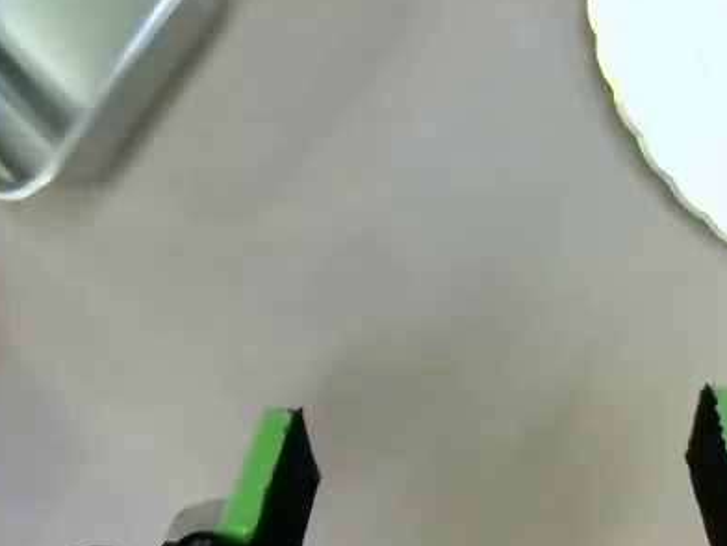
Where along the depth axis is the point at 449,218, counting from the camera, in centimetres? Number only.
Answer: 25.3
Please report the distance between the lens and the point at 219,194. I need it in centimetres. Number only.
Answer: 26.8
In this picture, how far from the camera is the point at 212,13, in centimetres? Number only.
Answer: 24.7
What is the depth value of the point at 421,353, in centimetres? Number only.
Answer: 26.0
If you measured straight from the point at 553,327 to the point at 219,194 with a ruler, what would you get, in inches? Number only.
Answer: 5.6
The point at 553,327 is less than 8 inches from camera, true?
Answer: No.
